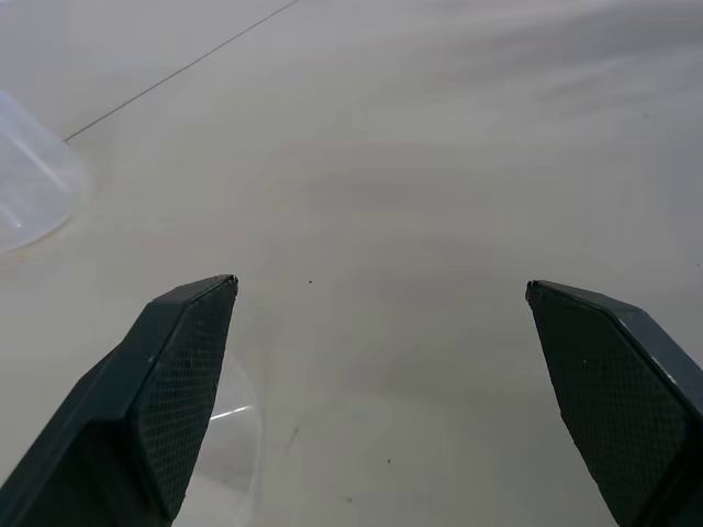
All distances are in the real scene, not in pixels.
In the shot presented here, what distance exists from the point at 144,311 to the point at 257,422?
8.4cm

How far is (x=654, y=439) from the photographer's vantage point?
6.2 cm

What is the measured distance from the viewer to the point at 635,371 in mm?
65

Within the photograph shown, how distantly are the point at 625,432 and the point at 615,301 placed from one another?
2.3 centimetres

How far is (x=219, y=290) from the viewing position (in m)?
0.090

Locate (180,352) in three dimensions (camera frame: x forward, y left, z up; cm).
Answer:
(6.8, 2.7, -1.4)

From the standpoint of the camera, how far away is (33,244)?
0.231 metres

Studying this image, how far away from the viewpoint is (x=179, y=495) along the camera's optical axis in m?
0.069

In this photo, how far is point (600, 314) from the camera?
0.236 ft

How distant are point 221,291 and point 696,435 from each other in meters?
0.083

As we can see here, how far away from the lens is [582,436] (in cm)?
7.7

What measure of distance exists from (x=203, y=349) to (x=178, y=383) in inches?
0.46

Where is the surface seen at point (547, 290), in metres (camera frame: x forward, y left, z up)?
(0.093, -0.043, -0.005)

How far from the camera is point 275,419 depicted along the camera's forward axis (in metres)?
0.143

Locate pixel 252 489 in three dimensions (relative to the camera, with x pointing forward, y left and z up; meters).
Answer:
(0.130, 0.030, -0.068)

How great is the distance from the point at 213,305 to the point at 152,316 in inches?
0.61

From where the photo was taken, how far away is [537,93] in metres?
0.266

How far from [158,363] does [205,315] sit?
0.063ft
